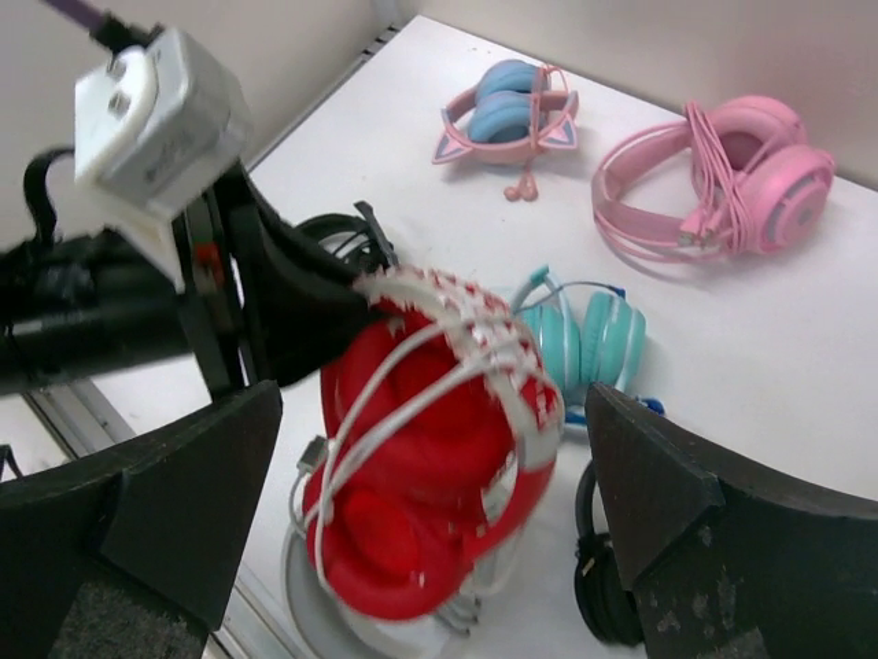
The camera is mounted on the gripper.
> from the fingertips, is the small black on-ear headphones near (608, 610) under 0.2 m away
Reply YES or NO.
NO
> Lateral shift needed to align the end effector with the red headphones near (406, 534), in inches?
Left: 0.6 in
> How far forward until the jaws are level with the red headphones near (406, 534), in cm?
1.1 cm
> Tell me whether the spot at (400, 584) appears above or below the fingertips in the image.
Below
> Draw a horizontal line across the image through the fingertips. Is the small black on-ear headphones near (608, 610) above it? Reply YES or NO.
NO
